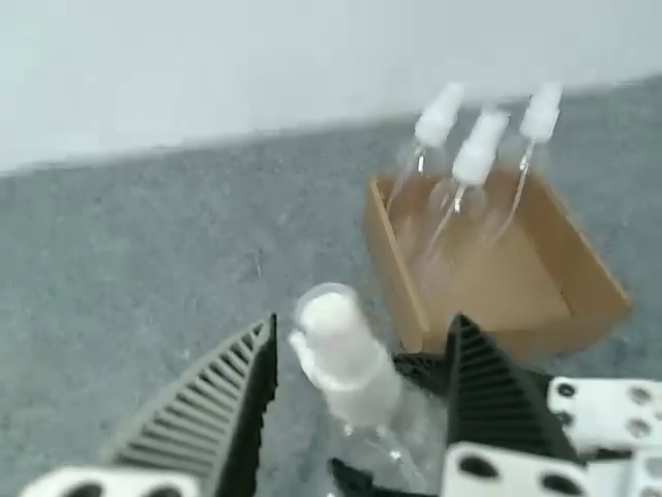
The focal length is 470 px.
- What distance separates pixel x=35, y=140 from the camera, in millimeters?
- 430 millimeters
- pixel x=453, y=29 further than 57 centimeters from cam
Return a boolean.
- False
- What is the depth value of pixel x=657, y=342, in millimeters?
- 317 millimeters
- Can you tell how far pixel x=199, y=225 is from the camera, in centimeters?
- 37.0 centimeters
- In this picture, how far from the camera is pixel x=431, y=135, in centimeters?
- 28.6 centimeters
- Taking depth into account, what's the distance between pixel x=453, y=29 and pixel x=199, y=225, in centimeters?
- 30.4 centimeters
